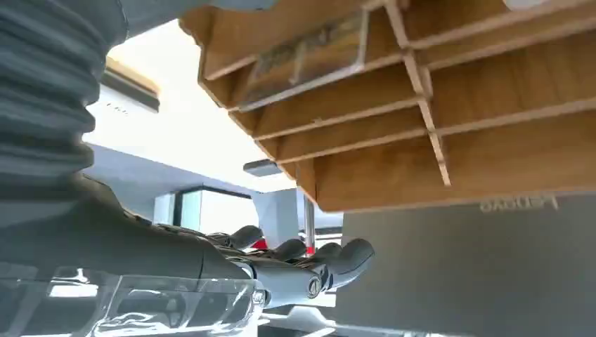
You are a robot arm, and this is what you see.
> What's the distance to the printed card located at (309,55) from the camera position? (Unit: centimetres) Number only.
12
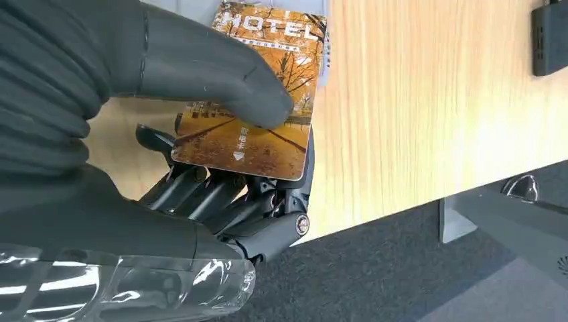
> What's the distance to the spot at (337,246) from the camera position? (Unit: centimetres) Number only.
118
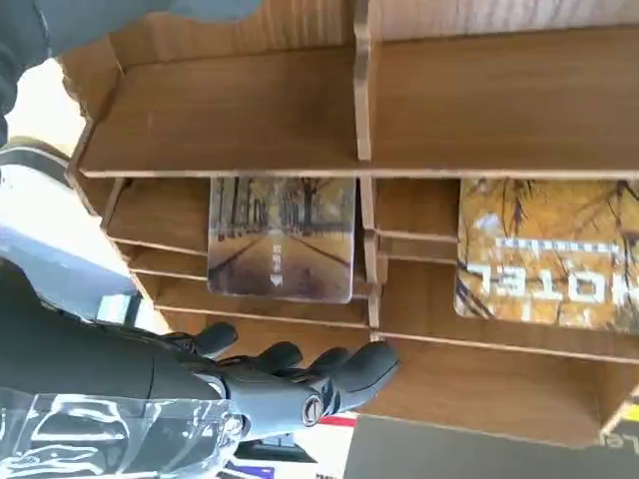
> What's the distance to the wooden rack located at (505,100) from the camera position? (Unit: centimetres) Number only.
13
